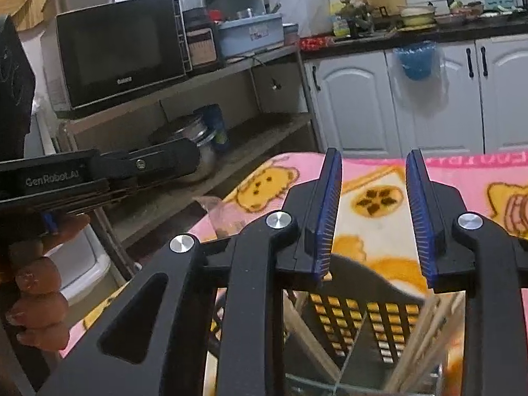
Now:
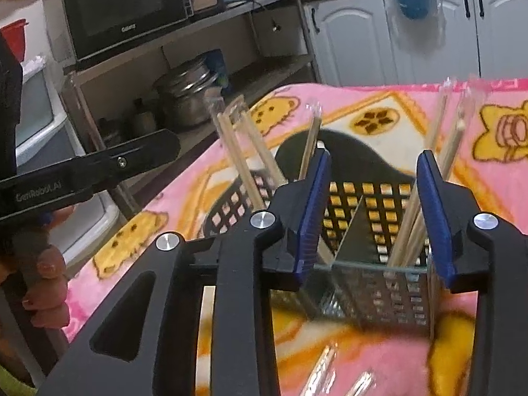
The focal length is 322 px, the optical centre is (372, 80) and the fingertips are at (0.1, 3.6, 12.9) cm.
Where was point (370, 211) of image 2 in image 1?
[374, 324]
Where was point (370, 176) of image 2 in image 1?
[374, 296]
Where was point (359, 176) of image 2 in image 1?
[362, 295]
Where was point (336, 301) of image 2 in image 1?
out of view
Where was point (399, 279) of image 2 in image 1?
out of view
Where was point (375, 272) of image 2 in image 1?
[382, 395]
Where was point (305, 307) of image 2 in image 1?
out of view
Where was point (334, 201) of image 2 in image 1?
[337, 313]
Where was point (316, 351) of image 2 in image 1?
out of view
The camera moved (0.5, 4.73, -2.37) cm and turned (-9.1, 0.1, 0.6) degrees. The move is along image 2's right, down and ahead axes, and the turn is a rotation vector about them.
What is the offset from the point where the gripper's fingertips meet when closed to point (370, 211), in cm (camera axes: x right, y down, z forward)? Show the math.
Same point in image 1: (374, 324)
Lens distortion: too large to triangulate
Depth ≈ 24.3 cm
Right of the camera ≈ -0.2 cm
Down from the camera ≈ 10.5 cm
From the fingertips = (right, down, depth) - fingertips = (-0.2, 10.5, 24.3) - (0.1, 3.6, 12.9) = (-0.3, 6.9, 11.4) cm
If I closed now, would that point be between the fingertips? no
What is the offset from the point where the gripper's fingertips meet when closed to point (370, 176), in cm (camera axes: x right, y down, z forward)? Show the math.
Same point in image 1: (374, 296)
Lens distortion: too large to triangulate
Depth ≈ 23.1 cm
Right of the camera ≈ -0.2 cm
Down from the camera ≈ 7.1 cm
From the fingertips = (right, down, depth) - fingertips = (-0.2, 7.1, 23.1) - (0.1, 3.6, 12.9) = (-0.3, 3.5, 10.2) cm
If I closed now, would that point be between the fingertips? no
